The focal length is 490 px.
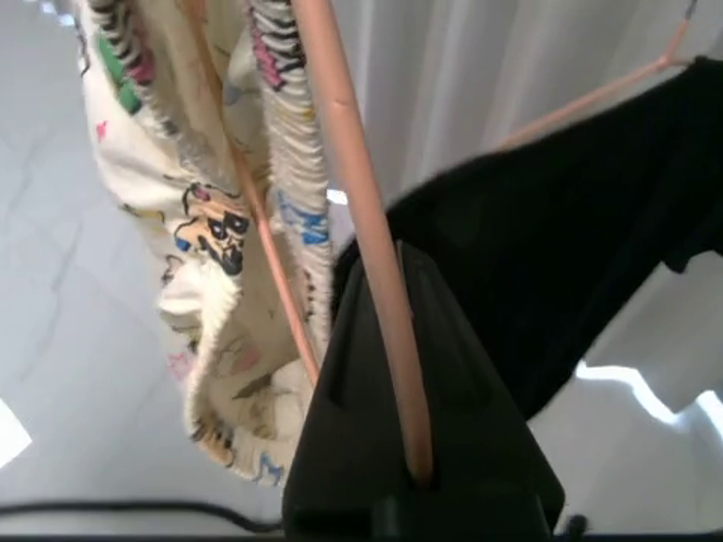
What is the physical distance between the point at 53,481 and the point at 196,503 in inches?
13.48

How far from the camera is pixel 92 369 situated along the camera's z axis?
1.227m

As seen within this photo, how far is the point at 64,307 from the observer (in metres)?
1.321

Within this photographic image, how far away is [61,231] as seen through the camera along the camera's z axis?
1460 mm

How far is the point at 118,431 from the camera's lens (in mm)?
1146

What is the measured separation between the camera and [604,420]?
1254 mm

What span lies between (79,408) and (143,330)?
242 mm

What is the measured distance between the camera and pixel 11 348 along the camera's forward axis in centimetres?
125.2

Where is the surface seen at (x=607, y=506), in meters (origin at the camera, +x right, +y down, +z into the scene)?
(0.578, 0.554, 1.147)

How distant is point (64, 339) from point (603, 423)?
142.5cm

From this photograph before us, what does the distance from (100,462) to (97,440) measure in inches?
2.18

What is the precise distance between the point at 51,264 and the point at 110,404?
19.79 inches

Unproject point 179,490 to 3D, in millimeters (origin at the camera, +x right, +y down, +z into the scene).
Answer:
(-407, 492, 1075)

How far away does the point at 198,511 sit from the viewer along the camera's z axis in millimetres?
1054

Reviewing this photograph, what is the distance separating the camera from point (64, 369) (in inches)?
48.17

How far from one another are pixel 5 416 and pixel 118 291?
0.403 metres

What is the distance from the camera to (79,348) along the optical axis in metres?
1.256

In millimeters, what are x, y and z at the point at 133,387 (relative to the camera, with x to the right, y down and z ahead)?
(-574, 294, 1205)
